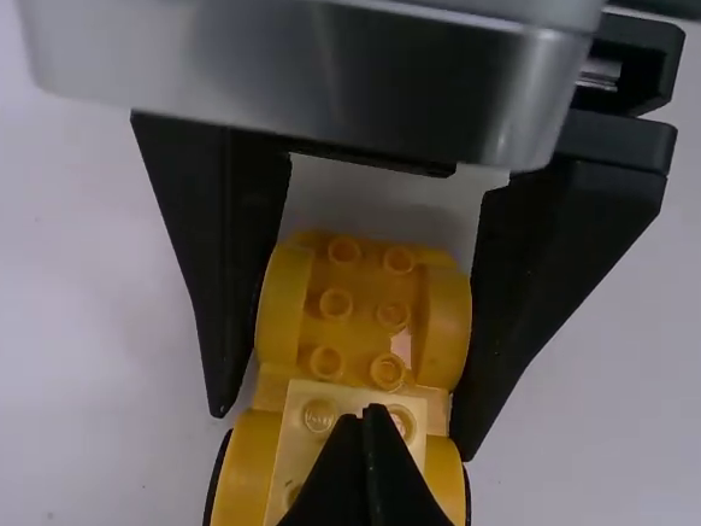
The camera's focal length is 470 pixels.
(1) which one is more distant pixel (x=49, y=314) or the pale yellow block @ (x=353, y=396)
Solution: pixel (x=49, y=314)
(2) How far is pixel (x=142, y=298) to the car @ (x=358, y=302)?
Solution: 7.1cm
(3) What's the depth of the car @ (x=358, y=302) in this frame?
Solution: 12.8cm
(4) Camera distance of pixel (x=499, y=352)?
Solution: 10.7cm
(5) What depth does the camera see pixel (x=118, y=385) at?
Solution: 13.8cm
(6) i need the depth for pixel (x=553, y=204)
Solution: 9.1cm
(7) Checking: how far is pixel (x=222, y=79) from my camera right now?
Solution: 5.4cm
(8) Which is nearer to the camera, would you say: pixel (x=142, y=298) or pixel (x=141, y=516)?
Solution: pixel (x=141, y=516)
